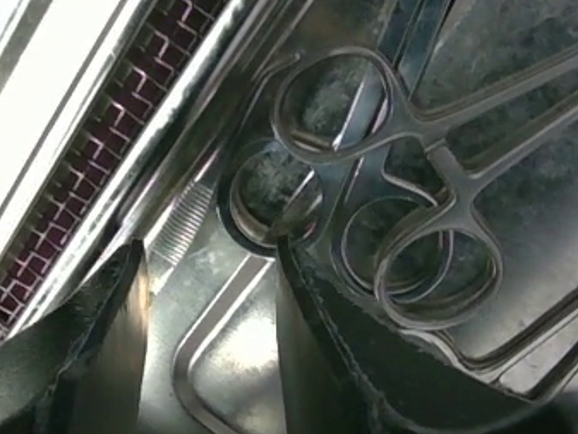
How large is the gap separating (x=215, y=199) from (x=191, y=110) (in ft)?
0.077

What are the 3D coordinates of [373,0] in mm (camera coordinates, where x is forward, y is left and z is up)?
(151, -17, 44)

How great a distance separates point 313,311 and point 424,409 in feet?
0.121

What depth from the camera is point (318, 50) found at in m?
0.154

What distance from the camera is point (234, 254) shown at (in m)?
0.172

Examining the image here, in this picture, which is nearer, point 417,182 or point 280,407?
point 417,182

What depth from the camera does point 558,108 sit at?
0.160 meters

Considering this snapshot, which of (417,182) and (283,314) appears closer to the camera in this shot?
(283,314)

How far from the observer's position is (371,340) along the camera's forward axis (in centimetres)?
9.8

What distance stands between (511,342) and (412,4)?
8.1 cm

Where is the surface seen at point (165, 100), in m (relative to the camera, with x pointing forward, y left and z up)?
(0.149, 0.025, 0.024)

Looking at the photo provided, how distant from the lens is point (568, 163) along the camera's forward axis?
0.164 m

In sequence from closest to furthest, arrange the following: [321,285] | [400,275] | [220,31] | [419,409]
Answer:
1. [419,409]
2. [321,285]
3. [220,31]
4. [400,275]

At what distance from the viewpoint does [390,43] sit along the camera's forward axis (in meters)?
0.152

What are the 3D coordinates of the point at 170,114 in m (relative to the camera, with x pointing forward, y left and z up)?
(0.148, 0.024, 0.021)

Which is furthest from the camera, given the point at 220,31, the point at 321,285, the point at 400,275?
the point at 400,275

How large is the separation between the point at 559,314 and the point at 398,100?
0.205ft

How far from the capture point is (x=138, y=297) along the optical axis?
0.132m

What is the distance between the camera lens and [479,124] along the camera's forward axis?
0.162m

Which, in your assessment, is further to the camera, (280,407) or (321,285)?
(280,407)

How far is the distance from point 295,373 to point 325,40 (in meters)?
0.070

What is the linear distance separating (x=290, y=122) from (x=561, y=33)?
2.30 inches

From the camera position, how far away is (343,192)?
162mm
